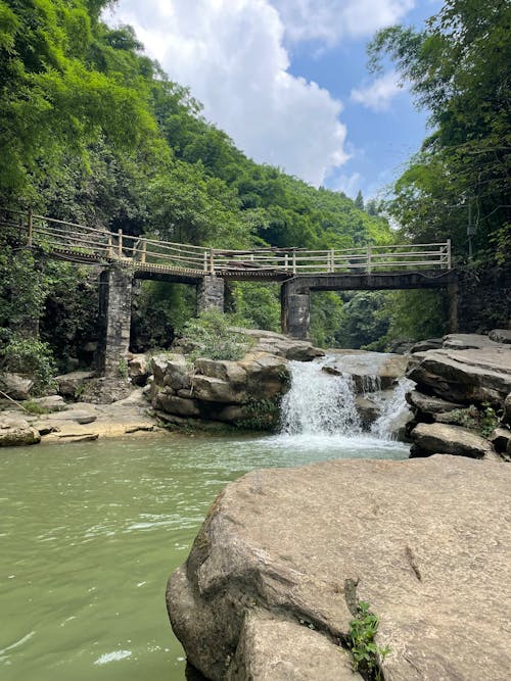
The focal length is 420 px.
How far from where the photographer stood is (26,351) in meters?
12.5

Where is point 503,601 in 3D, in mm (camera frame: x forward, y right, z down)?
(1602, 951, 1003)

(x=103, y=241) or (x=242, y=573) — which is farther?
(x=103, y=241)

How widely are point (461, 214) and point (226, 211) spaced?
16.0m

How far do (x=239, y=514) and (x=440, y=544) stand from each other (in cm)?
99

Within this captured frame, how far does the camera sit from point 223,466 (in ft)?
23.5

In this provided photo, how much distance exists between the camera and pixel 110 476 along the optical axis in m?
6.32

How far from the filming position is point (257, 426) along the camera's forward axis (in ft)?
38.2

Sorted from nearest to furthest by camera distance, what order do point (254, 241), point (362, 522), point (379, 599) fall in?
point (379, 599) < point (362, 522) < point (254, 241)

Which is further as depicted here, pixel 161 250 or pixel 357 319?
pixel 357 319

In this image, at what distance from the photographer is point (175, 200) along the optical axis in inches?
919

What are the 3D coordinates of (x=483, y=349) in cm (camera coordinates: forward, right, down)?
(958, 524, 21)

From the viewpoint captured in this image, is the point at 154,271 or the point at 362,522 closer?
the point at 362,522

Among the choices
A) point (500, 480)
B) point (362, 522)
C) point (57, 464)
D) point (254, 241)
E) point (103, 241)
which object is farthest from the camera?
point (254, 241)

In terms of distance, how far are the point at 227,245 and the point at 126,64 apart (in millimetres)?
15610

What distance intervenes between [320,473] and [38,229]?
16.0 metres

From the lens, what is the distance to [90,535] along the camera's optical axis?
388cm

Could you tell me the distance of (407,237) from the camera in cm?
1948

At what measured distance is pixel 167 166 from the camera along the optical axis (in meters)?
29.8

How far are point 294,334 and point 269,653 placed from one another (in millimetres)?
17740

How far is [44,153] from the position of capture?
31.2ft

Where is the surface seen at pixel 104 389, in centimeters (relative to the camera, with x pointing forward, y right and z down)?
(1617, -584, 190)

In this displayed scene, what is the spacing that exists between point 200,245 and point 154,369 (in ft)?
42.6
